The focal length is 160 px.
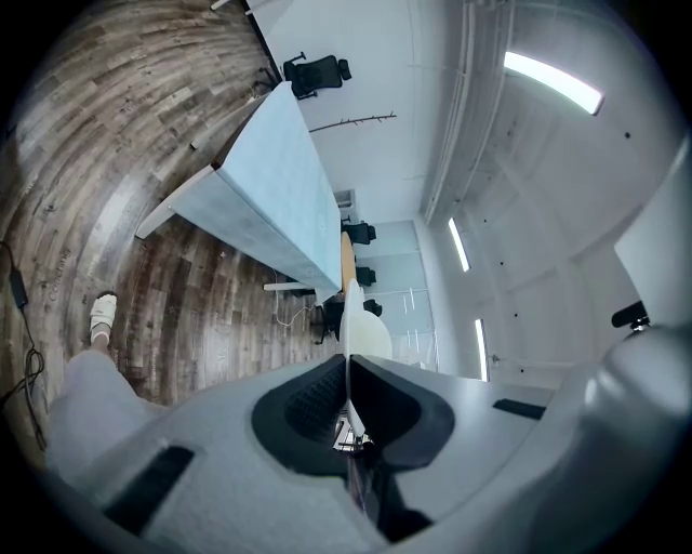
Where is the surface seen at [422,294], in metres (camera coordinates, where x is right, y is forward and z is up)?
(1.893, 3.836, -0.443)

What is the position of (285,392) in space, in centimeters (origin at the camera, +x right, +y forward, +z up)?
(-2.7, 6.2, -5.2)

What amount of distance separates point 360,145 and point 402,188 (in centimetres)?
133.8

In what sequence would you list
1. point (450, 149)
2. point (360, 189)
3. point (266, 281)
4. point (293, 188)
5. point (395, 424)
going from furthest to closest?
point (360, 189) > point (450, 149) > point (266, 281) > point (293, 188) > point (395, 424)

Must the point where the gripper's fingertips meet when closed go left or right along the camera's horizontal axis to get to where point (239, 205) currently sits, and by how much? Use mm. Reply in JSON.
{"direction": "left", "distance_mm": 269}

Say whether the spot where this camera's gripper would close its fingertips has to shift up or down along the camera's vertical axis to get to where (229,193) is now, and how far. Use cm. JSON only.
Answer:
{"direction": "up", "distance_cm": 24.3}

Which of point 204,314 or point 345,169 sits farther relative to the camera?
point 345,169

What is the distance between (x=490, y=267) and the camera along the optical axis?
2621mm

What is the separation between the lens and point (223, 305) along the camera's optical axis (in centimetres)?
100.8

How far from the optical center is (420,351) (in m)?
3.41

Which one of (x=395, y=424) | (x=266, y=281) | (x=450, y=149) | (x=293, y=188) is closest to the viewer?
(x=395, y=424)

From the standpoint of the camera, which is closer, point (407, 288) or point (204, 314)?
point (204, 314)

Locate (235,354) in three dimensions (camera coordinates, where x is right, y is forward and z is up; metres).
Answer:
(-0.838, 1.035, -0.586)

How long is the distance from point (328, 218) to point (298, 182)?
1.296 feet

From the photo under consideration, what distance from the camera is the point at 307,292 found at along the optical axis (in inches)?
87.04

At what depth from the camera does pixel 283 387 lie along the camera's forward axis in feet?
0.21

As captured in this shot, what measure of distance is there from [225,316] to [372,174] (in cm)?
330.1

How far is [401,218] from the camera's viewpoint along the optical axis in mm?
4026

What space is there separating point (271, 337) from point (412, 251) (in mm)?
3900

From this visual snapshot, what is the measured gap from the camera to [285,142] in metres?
0.47

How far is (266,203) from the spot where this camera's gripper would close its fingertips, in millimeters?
438

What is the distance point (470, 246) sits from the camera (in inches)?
125.20

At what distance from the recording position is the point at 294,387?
6.6 centimetres

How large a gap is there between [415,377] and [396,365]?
17 millimetres

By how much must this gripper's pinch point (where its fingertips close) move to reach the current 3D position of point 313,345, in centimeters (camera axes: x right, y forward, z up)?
(-51.2, 226.7, -100.1)

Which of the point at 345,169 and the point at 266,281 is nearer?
the point at 266,281

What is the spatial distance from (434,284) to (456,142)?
3.19m
